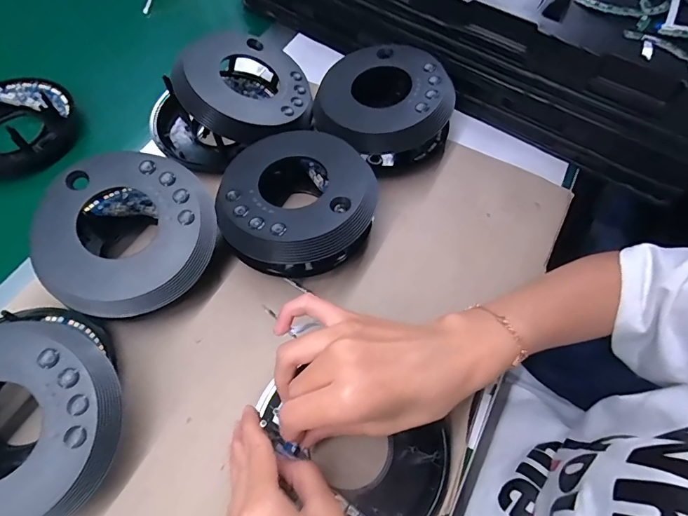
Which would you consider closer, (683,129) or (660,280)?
(660,280)

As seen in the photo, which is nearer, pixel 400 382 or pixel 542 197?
pixel 400 382

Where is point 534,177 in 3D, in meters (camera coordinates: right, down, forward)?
(0.184, -0.078, 0.397)

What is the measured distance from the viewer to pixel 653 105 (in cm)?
33.0

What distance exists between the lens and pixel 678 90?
315 mm

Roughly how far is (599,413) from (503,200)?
0.649ft

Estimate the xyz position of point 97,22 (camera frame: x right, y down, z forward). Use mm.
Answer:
(-584, -560, 974)

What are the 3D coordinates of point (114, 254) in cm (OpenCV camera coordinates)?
(-19.5, -0.3, 34.9)

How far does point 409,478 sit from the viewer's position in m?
0.275

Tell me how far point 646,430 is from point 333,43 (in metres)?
0.471

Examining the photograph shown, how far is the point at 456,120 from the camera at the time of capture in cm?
43.4

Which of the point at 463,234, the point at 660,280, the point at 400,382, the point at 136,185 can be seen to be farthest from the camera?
the point at 463,234

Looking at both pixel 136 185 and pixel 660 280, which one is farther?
pixel 136 185

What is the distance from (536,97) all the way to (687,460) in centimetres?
30.4

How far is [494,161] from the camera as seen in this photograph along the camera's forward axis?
1.335 ft

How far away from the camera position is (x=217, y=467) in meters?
0.280

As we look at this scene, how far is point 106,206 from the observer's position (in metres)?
0.357

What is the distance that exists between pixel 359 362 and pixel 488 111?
0.319 metres

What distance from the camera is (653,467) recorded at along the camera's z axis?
0.719ft

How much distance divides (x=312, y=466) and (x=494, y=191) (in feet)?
0.959

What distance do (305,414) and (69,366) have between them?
15.2 centimetres

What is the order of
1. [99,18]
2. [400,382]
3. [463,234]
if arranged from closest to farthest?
[400,382]
[463,234]
[99,18]

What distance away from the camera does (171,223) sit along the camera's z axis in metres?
0.303
